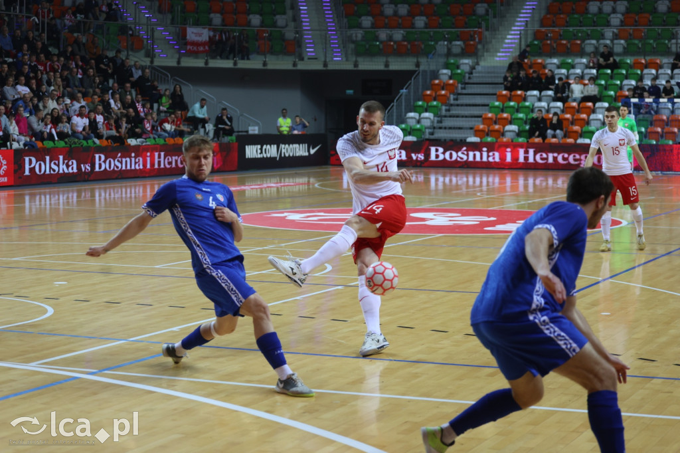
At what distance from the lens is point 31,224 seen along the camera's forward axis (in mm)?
14672

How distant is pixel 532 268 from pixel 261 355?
316cm

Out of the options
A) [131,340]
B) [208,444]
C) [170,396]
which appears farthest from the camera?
[131,340]

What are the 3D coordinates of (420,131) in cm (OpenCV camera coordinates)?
(289, -345, 3086)

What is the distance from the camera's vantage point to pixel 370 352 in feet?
21.1

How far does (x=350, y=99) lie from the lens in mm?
38688

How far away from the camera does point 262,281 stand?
9.65 meters

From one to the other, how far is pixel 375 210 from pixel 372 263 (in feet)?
1.36

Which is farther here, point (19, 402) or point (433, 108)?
point (433, 108)

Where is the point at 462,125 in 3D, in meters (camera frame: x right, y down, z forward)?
(4.51, -3.73, 31.42)

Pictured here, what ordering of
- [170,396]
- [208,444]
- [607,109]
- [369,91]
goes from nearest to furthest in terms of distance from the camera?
[208,444] → [170,396] → [607,109] → [369,91]

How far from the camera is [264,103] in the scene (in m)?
36.7

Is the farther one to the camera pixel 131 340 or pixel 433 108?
pixel 433 108

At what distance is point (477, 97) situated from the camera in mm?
32656

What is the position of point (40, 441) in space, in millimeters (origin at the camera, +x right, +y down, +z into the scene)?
(-1600, 1146, 4555)

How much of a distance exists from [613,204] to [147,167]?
50.3 ft

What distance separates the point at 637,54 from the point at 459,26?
23.5 feet

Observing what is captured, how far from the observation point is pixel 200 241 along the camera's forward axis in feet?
18.2

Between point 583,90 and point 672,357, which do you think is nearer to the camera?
point 672,357

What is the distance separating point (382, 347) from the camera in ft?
21.3

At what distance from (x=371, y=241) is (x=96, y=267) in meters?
5.06

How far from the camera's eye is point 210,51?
107 feet

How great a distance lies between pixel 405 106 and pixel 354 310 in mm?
24854
